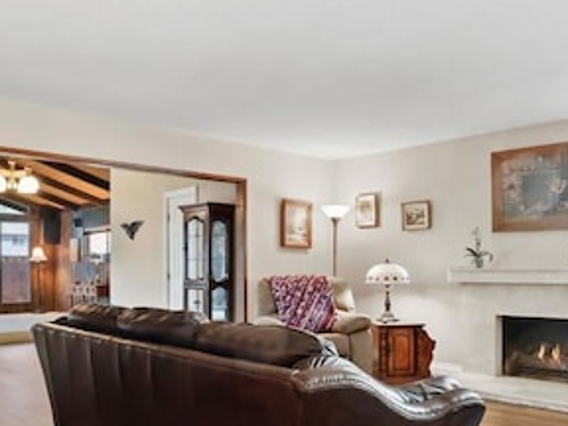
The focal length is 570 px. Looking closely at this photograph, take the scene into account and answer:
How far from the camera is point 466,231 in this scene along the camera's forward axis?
5510 mm

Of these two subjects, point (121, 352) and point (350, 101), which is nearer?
point (121, 352)

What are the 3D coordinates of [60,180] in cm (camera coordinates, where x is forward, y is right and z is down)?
(1034, -374, -49)

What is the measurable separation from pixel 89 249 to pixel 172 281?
5.05 metres

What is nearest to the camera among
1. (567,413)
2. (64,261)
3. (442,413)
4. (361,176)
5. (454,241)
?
(442,413)

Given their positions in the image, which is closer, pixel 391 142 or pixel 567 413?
pixel 567 413

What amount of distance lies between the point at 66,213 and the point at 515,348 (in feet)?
34.7

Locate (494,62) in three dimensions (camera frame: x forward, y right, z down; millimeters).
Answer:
(3564, 1352, -951)

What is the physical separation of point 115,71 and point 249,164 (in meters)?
2.33

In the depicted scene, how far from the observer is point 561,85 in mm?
3943

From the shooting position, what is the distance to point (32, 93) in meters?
4.61

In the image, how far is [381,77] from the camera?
3.97 m

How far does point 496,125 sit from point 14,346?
7.29 m

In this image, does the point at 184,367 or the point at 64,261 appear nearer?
the point at 184,367

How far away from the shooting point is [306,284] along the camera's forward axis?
5.66 meters

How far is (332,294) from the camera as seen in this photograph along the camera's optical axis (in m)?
5.81

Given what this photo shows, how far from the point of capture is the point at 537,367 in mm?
4947

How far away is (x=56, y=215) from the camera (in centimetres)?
1330

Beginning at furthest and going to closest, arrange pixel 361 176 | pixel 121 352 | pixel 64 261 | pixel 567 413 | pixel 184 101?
1. pixel 64 261
2. pixel 361 176
3. pixel 184 101
4. pixel 567 413
5. pixel 121 352

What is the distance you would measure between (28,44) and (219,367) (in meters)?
2.65

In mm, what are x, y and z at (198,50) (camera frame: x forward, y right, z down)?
(3625, -489, -963)

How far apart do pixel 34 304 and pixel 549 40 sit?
1252cm

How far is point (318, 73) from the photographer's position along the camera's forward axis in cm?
395
